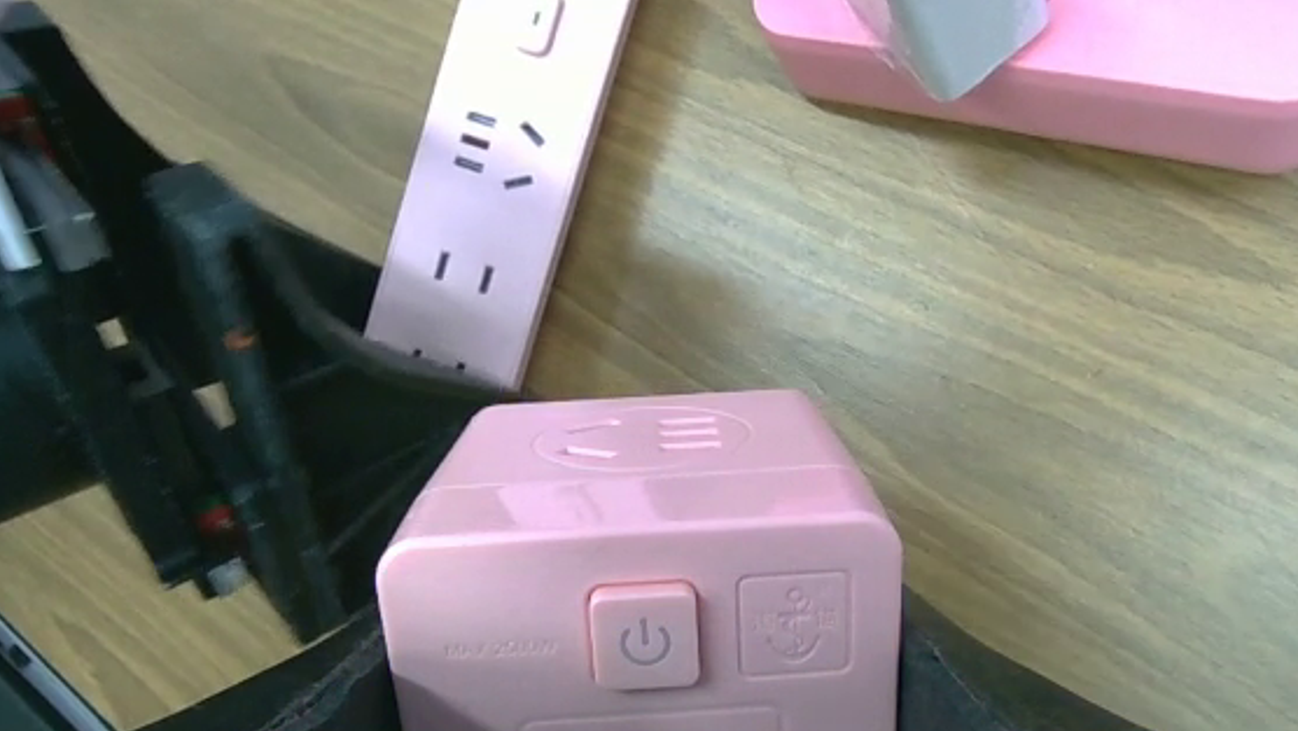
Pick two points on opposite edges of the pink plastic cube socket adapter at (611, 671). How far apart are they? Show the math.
Physical size ≈ 5.8 cm
Opposite edges: (396, 686), (897, 653)
Apparent size = sqrt((897 - 396)^2 + (686 - 653)^2) = 502 px
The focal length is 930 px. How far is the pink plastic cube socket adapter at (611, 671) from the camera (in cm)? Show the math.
Distance from the camera = focal length * physical size / apparent size = 930 * 5.8 / 502 = 10.7 cm
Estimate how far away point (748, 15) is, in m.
0.261
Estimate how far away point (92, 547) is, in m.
0.352
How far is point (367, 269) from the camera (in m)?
0.275
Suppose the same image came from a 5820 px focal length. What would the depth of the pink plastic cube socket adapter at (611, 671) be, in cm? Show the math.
Distance from the camera = focal length * physical size / apparent size = 5820 * 5.8 / 502 = 67.2 cm
